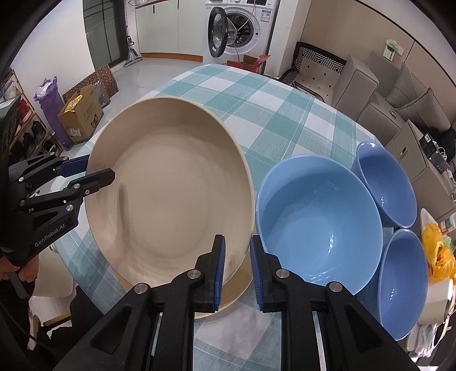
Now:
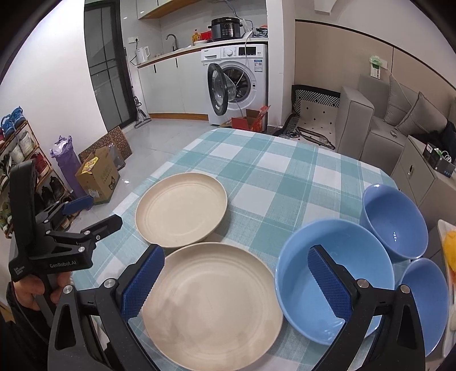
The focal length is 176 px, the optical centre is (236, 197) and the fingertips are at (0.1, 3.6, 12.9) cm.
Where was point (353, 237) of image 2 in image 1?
[344, 183]
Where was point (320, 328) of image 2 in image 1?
[305, 272]
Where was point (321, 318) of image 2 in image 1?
[306, 264]
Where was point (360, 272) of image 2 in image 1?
[345, 224]
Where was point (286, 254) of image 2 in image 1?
[270, 185]
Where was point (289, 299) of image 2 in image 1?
[269, 237]
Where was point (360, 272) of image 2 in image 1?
[346, 225]
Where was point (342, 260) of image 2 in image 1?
[328, 208]
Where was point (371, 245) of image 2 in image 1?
[361, 196]
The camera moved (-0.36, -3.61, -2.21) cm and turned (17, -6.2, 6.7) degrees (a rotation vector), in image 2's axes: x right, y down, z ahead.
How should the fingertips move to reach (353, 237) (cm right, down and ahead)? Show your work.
In image 1: (344, 183)
Lens distortion: too large to triangulate
Depth ≈ 20.8 cm
Right of the camera ≈ 17.1 cm
Down from the camera ≈ 5.7 cm
From the fingertips = (right, down, depth) − fingertips = (17.1, 5.7, 20.8) − (0.1, 3.6, 12.9) = (17.0, 2.1, 7.9) cm
Between the fingers? no
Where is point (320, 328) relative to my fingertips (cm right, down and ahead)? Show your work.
In image 1: (305, 272)
Lens distortion: too large to triangulate
Depth ≈ 16.7 cm
Right of the camera ≈ 11.5 cm
Down from the camera ≈ 17.7 cm
From the fingertips = (right, down, depth) − fingertips = (11.5, 17.7, 16.7) − (0.1, 3.6, 12.9) = (11.4, 14.1, 3.8) cm
Between the fingers? no
